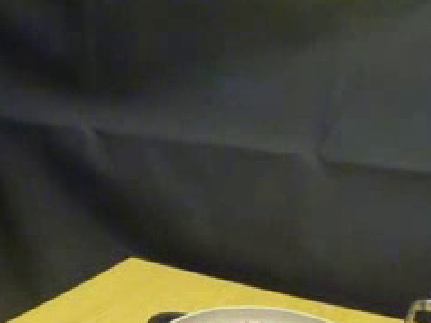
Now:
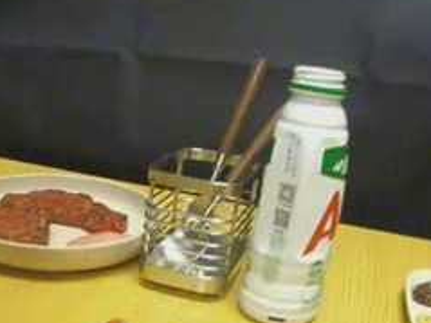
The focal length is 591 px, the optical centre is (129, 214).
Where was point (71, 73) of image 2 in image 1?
[248, 171]
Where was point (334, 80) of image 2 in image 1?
out of view
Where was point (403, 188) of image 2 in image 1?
out of view
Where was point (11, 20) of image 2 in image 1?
[178, 109]
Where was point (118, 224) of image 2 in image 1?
out of view
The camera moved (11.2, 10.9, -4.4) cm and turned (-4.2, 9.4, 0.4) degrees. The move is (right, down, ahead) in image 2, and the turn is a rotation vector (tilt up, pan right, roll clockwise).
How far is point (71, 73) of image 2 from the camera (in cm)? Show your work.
Same point in image 1: (248, 171)
Lens distortion: too large to triangulate
Estimated depth ≈ 81.7 cm
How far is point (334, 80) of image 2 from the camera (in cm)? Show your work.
Same point in image 1: out of view, so can't triangulate
Estimated depth ≈ 36.1 cm
